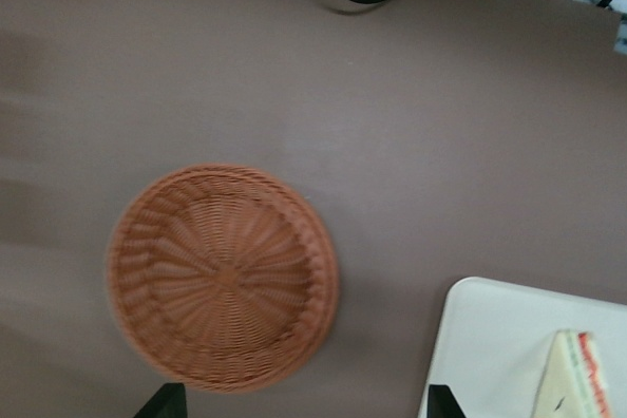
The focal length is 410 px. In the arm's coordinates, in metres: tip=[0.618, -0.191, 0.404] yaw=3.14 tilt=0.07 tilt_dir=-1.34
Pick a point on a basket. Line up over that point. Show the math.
Basket: pixel (224, 276)
Where the gripper would land: (334, 273)
Offset right in the image ~ -0.150 m
Offset up in the image ~ -0.008 m
Image right, in the arm's axes = (cos(yaw), sin(yaw)) = (cos(3.14), sin(3.14)) = (-1.000, 0.002)
Image up, in the arm's axes = (-sin(yaw), cos(yaw)) = (-0.002, -1.000)
Move = offset right * image right + offset up * image up = -0.150 * (-1.000, 0.002) + (-0.008) * (-0.002, -1.000) = (0.150, 0.008) m
New position = tip + move = (0.618, -0.191) + (0.150, 0.008) = (0.768, -0.183) m
Length of the move = sqrt(0.150**2 + 0.008**2) = 0.150 m
Lined up to begin with (within 0.02 m)? 0.150 >= 0.02, so no
